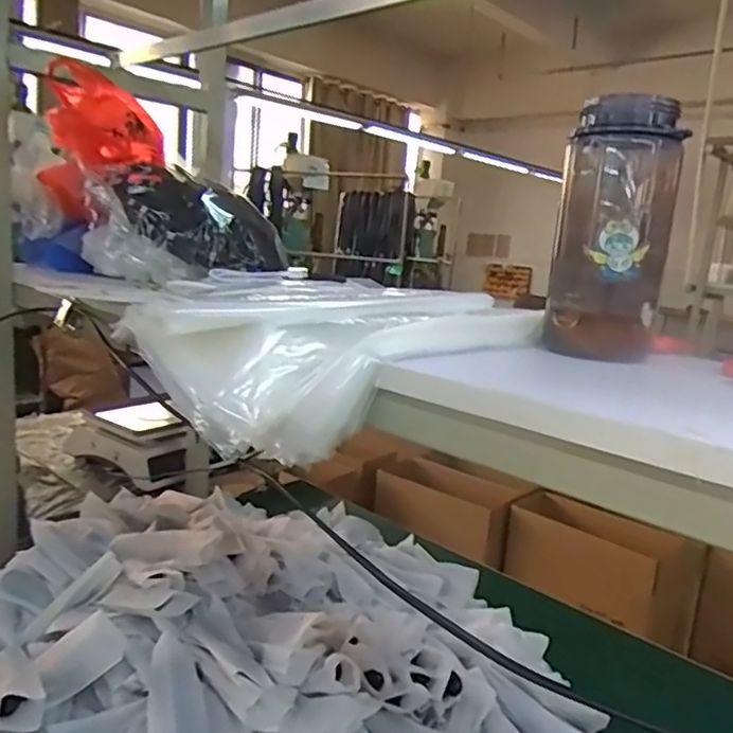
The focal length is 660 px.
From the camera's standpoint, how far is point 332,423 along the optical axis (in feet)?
1.444

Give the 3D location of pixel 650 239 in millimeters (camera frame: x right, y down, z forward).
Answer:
(222, -99, 517)

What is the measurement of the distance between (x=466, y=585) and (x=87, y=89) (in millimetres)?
870

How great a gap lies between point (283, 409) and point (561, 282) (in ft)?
0.859

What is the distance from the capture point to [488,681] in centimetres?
75.9

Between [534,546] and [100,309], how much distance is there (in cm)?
190.1

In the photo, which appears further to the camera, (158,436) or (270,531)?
(158,436)

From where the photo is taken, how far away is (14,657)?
27.79 inches

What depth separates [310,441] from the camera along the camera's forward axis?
17.56 inches

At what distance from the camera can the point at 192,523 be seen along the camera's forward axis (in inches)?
34.99

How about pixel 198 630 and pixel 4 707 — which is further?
pixel 198 630

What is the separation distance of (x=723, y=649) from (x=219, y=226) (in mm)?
2247

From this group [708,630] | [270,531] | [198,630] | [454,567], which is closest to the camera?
[198,630]

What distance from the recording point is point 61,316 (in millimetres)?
767

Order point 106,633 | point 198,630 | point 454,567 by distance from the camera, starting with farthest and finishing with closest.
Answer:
point 454,567 > point 198,630 > point 106,633

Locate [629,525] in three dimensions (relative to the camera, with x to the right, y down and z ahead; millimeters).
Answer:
(821, 497, 2068)

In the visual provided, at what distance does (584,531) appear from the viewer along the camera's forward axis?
7.203ft

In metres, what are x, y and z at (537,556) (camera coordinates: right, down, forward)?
(0.591, 0.657, 2.290)

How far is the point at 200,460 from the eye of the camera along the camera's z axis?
1178 millimetres

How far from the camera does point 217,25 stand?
1142 millimetres

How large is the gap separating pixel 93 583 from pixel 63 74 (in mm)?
587

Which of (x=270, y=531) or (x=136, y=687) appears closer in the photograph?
(x=136, y=687)

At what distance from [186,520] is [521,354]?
0.550 metres
